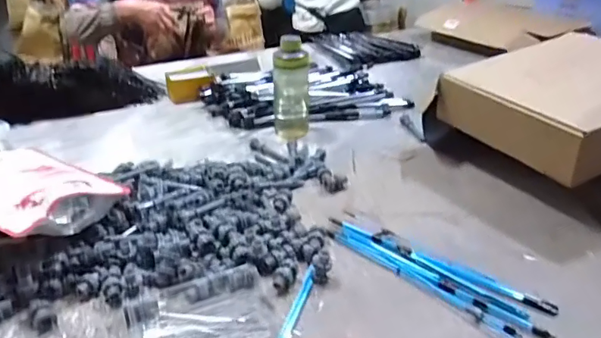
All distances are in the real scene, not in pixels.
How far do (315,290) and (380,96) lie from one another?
0.56 m

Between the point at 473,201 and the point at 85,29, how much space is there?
44.01 inches

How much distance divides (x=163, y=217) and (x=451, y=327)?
14.58 inches

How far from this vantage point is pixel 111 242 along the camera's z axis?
1.986ft

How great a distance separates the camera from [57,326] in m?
0.54

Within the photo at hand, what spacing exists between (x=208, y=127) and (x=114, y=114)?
221mm

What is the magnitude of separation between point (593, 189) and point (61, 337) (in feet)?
2.32

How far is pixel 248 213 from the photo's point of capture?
67.4 cm

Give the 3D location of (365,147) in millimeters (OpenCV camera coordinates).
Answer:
(117, -41, 908)

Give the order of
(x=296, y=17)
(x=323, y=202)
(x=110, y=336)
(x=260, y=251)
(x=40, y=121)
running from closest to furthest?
(x=110, y=336)
(x=260, y=251)
(x=323, y=202)
(x=40, y=121)
(x=296, y=17)

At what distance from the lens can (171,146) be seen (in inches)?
36.08

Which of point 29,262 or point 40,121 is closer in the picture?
point 29,262

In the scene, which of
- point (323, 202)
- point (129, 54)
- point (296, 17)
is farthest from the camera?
point (296, 17)

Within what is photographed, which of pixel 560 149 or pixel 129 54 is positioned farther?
pixel 129 54

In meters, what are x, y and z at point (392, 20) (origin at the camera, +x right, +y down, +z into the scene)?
(0.441, -0.716, 2.351)

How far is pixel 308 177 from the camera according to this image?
0.81m

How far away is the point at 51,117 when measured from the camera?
3.305 feet

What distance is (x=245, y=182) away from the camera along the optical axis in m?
0.75

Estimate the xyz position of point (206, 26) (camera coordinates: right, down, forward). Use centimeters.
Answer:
(-27.6, -41.8, 140.7)

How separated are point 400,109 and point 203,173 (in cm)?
46.2

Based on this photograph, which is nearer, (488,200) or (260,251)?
(260,251)

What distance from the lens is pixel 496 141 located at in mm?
752

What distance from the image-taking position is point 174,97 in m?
1.09
